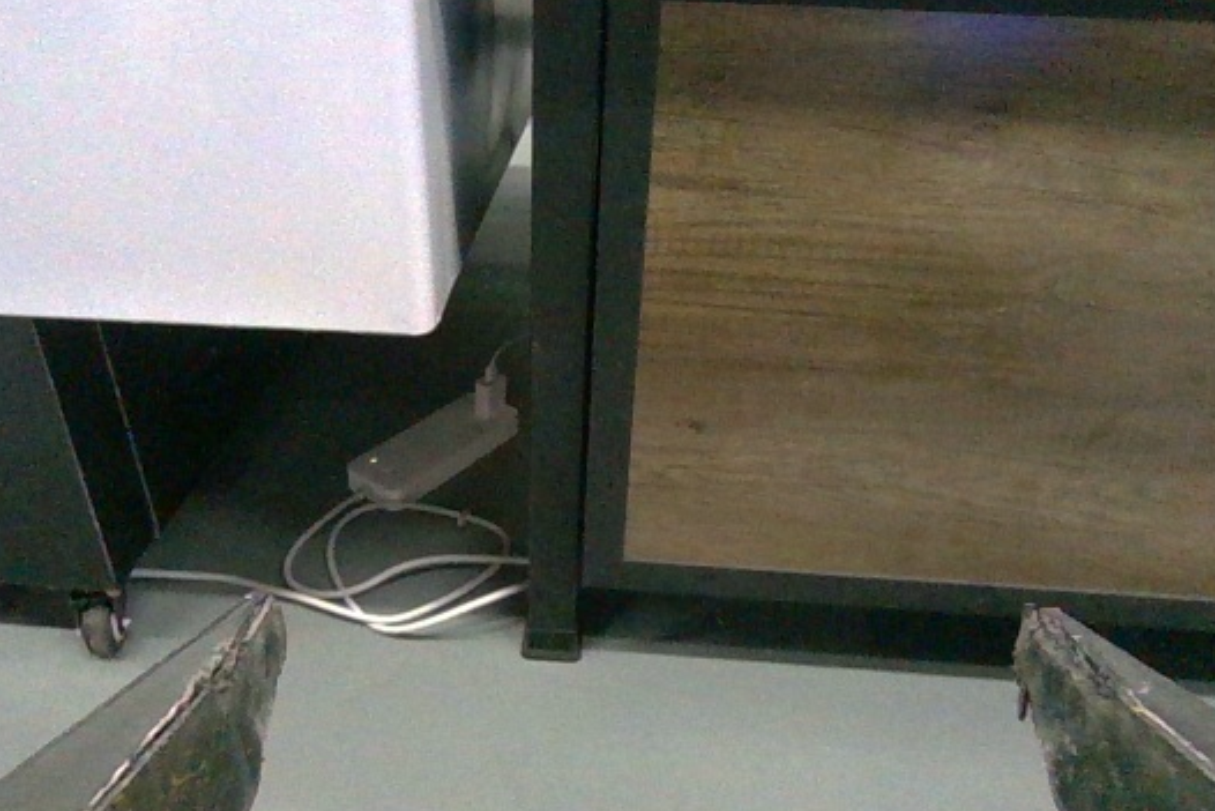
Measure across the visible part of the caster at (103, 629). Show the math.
True span ≈ 5.2 cm
Edge pixels: (103, 597), (103, 657)
Span in the image = 657 - 597 = 60 px
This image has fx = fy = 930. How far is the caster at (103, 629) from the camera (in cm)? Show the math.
Distance from the camera = focal length * true span / span in the image = 930 * 5.2 / 60 = 80.6 cm
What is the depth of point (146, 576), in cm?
85.4
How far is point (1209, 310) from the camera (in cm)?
58.0
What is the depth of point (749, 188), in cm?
56.8
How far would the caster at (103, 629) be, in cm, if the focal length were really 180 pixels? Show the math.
Distance from the camera = focal length * true span / span in the image = 180 * 5.2 / 60 = 15.6 cm
